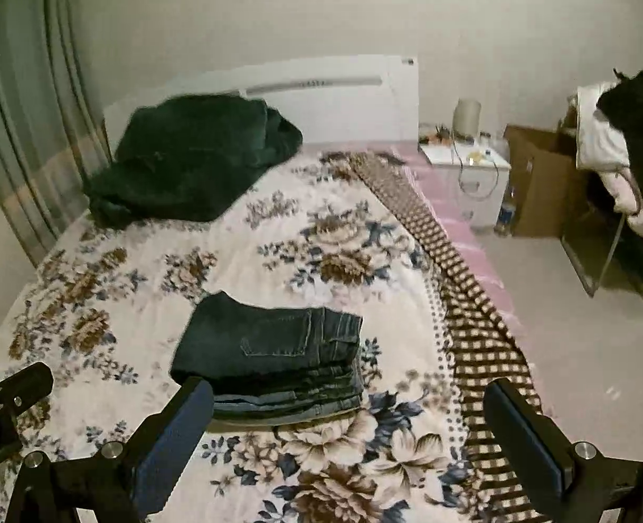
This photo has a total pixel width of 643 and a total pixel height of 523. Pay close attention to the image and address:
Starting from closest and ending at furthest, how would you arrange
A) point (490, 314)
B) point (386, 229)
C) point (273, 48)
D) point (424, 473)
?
point (424, 473) < point (490, 314) < point (386, 229) < point (273, 48)

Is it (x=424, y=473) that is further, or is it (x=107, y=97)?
(x=107, y=97)

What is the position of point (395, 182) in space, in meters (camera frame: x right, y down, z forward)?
(0.275, -0.302, 1.183)

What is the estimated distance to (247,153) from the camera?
4.246ft

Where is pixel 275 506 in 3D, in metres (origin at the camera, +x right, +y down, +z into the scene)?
(-0.086, 0.403, 0.423)

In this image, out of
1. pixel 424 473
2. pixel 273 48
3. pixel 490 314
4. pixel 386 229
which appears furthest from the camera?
pixel 273 48

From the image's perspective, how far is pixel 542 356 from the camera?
1.096 m

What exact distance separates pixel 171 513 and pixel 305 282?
2.047 feet

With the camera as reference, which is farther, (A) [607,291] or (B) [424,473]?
(A) [607,291]

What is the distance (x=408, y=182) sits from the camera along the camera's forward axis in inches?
46.67

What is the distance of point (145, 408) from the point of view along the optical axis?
573 millimetres

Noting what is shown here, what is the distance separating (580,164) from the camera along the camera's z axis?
1139mm

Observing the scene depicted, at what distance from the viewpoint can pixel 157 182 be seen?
110.3 cm

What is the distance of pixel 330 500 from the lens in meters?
0.425

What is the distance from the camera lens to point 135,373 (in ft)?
2.107

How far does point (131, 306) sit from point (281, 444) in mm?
591

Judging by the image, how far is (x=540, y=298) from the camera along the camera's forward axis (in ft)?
4.336

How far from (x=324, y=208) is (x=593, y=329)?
4.543ft

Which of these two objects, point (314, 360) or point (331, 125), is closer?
point (314, 360)

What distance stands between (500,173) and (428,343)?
3.943 feet

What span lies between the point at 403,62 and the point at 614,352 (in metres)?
1.767

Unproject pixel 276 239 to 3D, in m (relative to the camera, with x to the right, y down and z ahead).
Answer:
(-0.138, -0.069, 0.986)

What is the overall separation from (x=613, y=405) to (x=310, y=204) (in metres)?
1.510
